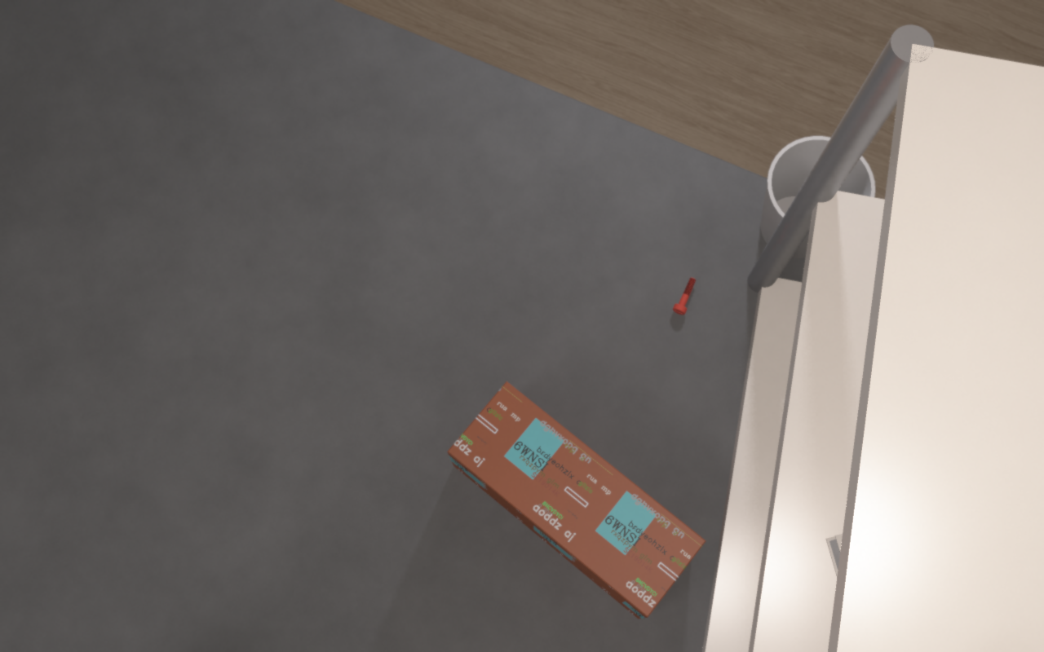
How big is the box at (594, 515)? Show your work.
Actual size ≈ 18.8 cm
Edge pixels: (475, 417), (674, 581)
Apparent size = √((674 - 475)² + (581 - 417)²) = 258 px
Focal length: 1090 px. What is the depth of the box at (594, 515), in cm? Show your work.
Distance = focal length · actual size / apparent size = 1090 · 18.8 / 258 = 79.4 cm
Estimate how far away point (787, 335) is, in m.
0.89
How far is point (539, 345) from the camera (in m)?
0.91
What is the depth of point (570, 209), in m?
0.94
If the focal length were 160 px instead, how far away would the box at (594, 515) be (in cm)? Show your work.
Distance = focal length · actual size / apparent size = 160 · 18.8 / 258 = 11.7 cm
